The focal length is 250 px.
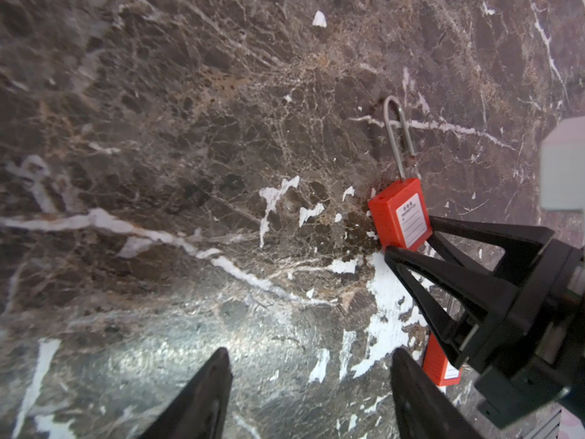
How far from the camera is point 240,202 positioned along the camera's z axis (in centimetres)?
14.1

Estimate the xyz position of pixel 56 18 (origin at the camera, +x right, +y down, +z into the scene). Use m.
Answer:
(-0.088, -0.071, 0.100)

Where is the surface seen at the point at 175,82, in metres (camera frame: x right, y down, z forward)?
(-0.054, -0.059, 0.121)

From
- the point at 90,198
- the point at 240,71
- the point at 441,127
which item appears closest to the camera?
the point at 90,198

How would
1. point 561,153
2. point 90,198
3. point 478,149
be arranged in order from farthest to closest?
point 478,149
point 90,198
point 561,153

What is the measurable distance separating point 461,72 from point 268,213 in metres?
0.232

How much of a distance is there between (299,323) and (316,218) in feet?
0.218

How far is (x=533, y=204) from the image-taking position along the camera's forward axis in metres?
0.351

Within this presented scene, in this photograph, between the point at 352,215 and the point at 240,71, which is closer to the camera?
the point at 240,71

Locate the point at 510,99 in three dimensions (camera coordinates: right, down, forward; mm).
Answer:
(263, -135, 285)

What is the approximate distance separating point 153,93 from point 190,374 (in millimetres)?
130

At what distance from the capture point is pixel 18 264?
103mm

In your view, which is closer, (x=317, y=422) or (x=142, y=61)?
(x=142, y=61)

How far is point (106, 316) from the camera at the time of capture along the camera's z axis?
4.62 inches

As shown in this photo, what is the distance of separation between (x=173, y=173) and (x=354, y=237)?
0.403 ft

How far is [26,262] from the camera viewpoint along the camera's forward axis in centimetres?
10.3

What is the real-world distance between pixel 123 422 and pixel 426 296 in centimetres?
18.4

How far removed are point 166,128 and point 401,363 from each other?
0.433 ft

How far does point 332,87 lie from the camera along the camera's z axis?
0.162 metres

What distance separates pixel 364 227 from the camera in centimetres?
18.8

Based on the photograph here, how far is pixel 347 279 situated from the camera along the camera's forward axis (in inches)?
7.26

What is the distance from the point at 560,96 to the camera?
0.367 metres
